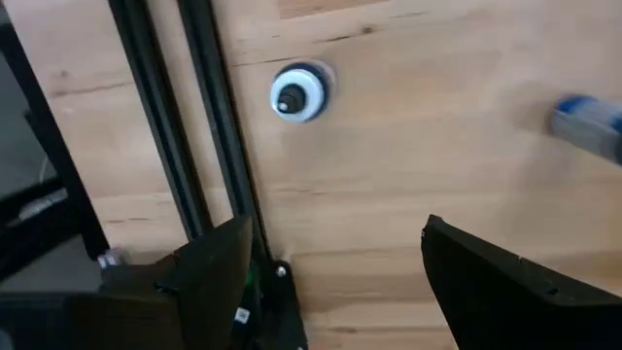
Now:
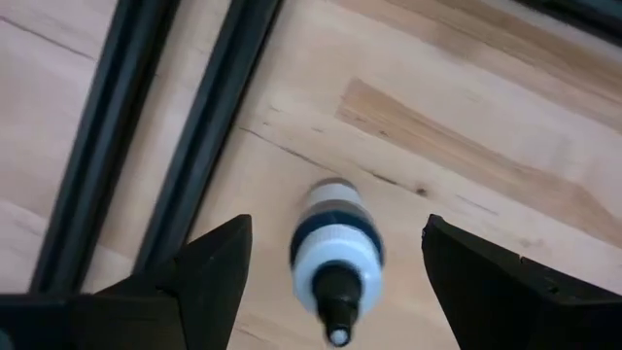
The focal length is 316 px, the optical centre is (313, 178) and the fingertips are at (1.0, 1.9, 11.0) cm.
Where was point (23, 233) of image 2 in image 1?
[164, 206]
